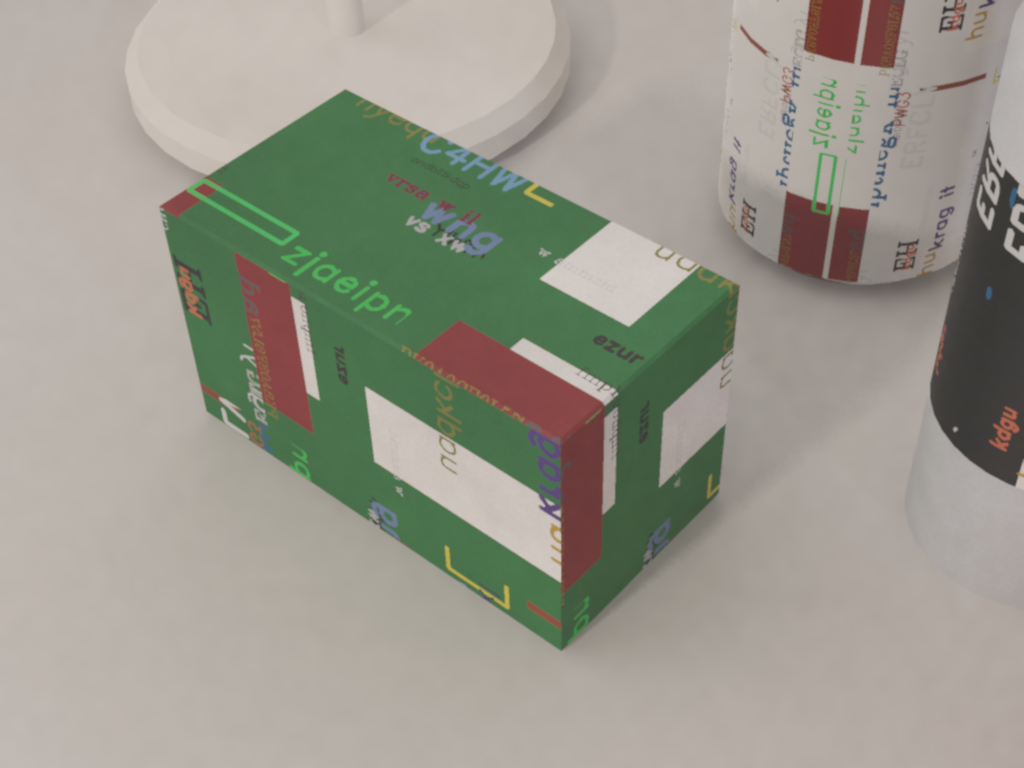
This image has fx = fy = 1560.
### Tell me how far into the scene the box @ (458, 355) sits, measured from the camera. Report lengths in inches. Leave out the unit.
13.3

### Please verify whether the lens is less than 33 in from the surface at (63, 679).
yes

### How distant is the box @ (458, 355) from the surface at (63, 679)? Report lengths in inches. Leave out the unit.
4.9

